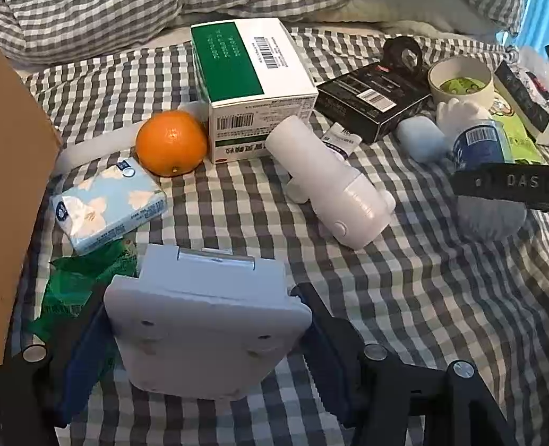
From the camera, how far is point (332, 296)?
19.7 centimetres

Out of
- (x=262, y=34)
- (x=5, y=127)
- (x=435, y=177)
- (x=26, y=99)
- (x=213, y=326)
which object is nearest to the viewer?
(x=213, y=326)

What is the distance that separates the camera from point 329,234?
0.225m

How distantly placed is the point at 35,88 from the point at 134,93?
0.157 m

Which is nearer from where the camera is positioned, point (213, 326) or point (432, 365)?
point (213, 326)

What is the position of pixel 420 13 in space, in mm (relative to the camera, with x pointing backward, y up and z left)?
(-385, 302, -240)

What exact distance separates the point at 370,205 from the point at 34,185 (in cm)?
21.0

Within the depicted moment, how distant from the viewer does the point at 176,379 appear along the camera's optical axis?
11.5cm

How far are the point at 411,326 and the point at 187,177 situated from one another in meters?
0.196

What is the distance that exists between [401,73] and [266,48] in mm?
200

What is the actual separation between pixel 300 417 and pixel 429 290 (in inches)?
4.66

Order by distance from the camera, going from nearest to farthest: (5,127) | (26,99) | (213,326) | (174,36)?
(213,326), (5,127), (26,99), (174,36)

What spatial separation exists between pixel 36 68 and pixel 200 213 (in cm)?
38.3

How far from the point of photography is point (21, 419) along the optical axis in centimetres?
4.3

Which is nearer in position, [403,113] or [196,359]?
[196,359]

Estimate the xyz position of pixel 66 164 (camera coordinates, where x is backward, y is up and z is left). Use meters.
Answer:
(-0.236, 0.049, 0.177)

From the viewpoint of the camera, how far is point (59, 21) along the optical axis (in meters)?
0.294

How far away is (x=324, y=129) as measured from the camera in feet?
0.954

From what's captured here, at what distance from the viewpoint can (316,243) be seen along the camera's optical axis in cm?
22.0

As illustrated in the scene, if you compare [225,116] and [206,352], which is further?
[225,116]

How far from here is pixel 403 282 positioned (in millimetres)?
207

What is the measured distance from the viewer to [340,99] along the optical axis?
0.906ft

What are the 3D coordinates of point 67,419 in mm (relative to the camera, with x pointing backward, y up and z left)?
(-55, -48, 45)
